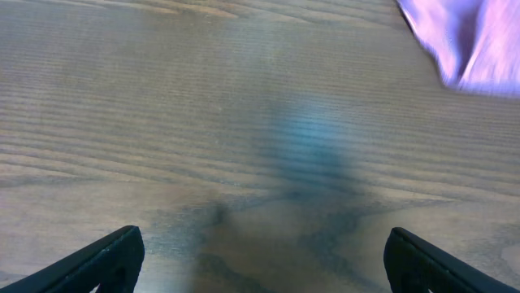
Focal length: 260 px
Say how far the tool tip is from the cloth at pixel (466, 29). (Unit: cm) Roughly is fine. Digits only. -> 31
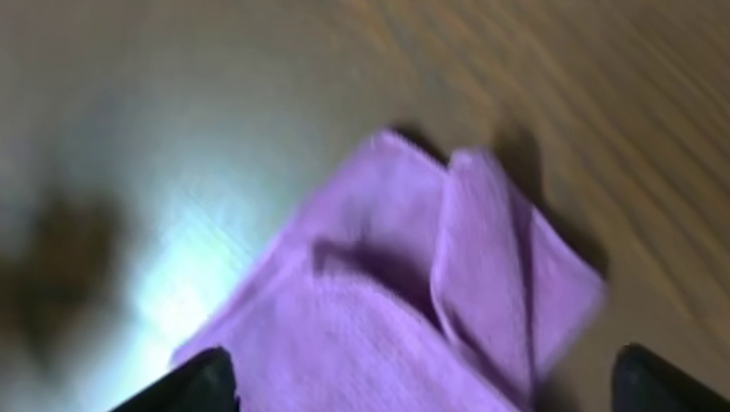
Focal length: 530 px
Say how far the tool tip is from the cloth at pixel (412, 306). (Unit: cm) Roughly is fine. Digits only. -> 17
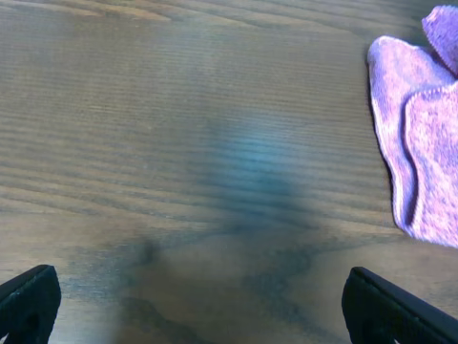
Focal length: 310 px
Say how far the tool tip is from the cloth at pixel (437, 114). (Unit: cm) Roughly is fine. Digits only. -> 24
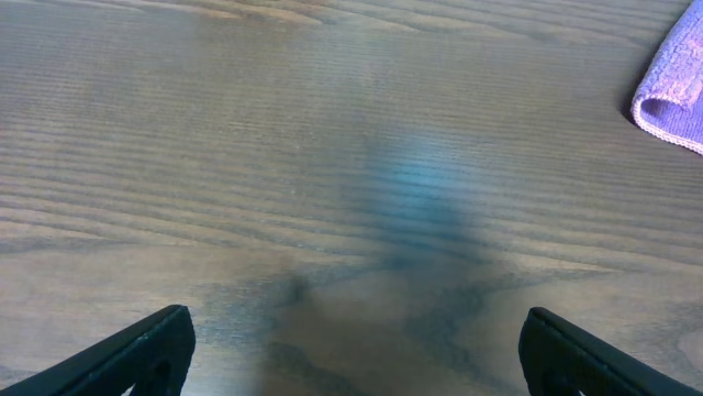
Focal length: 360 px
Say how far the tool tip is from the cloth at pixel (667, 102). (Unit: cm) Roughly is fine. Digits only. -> 28
